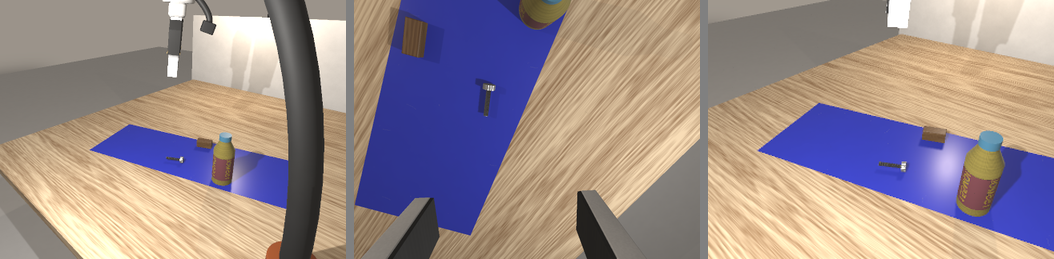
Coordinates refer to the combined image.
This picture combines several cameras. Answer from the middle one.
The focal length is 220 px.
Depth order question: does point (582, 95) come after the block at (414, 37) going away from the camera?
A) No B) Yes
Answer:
B
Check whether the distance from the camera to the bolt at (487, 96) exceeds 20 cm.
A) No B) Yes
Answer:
B
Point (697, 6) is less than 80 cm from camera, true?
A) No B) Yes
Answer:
B
